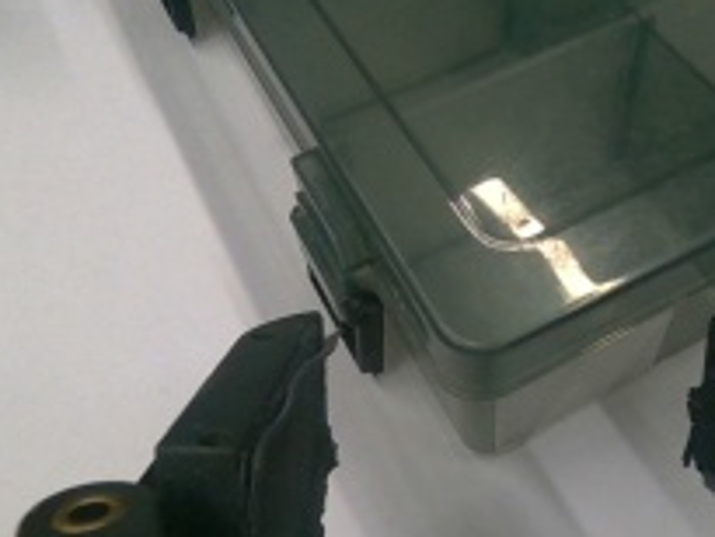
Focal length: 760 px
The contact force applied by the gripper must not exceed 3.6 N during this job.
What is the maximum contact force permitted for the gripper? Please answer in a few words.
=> 3.6 N at most
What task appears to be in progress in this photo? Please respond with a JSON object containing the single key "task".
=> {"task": "operating the side latch of a plastic box with the gripper"}
Distance between the latch @ 360,322 and the spot at pixel 134,85 please
Answer in m.
=> 0.112 metres.
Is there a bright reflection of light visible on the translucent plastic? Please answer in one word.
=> Yes
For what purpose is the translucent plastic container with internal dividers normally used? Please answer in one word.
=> Storage
